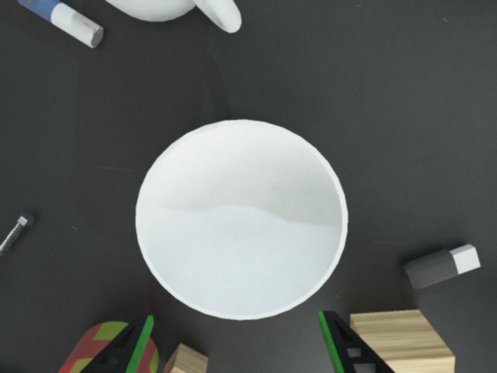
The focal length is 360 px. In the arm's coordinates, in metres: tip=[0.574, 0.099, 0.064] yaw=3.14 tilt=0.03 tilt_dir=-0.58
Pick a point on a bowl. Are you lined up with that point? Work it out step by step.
Bowl: at (241, 219)
Spot straight below the gripper: (242, 212)
Offset right in the picture ~ -0.001 m
Offset up in the picture ~ -0.005 m
Picture right, in the arm's axes = (cos(yaw), sin(yaw)) = (cos(3.14), sin(3.14)) = (-1.000, 0.002)
Picture up, in the arm's axes = (-sin(yaw), cos(yaw)) = (-0.002, -1.000)
Move = offset right * picture right + offset up * picture up = -0.001 * (-1.000, 0.002) + (-0.005) * (-0.002, -1.000) = (0.001, 0.005) m
Target = tip + move = (0.574, 0.099) + (0.001, 0.005) = (0.575, 0.104) m
Length of the move = sqrt(0.001**2 + 0.005**2) = 0.005 m
Lined up (within 0.02 m)? 0.005 < 0.02, so yes
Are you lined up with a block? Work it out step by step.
Block: at (404, 341)
Spot straight below the gripper: (242, 212)
Offset right in the picture ~ 0.112 m
Offset up in the picture ~ -0.086 m
Picture right, in the arm's axes = (cos(yaw), sin(yaw)) = (cos(3.14), sin(3.14)) = (-1.000, 0.002)
Picture up, in the arm's axes = (-sin(yaw), cos(yaw)) = (-0.002, -1.000)
Move = offset right * picture right + offset up * picture up = 0.112 * (-1.000, 0.002) + (-0.086) * (-0.002, -1.000) = (-0.112, 0.086) m
Target = tip + move = (0.574, 0.099) + (-0.112, 0.086) = (0.462, 0.185) m
Length of the move = sqrt((-0.112)**2 + 0.086**2) = 0.141 m
Lined up (within 0.02 m)? 0.141 >= 0.02, so no
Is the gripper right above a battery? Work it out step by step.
Battery: at (67, 19)
Spot straight below the gripper: (242, 212)
Offset right in the picture ~ -0.105 m
Offset up in the picture ~ 0.131 m
Picture right, in the arm's axes = (cos(yaw), sin(yaw)) = (cos(3.14), sin(3.14)) = (-1.000, 0.002)
Picture up, in the arm's axes = (-sin(yaw), cos(yaw)) = (-0.002, -1.000)
Move = offset right * picture right + offset up * picture up = -0.105 * (-1.000, 0.002) + 0.131 * (-0.002, -1.000) = (0.105, -0.131) m
Target = tip + move = (0.574, 0.099) + (0.105, -0.131) = (0.679, -0.032) m
Length of the move = sqrt(0.105**2 + (-0.131)**2) = 0.168 m
Lined up (within 0.02 m)? 0.168 >= 0.02, so no
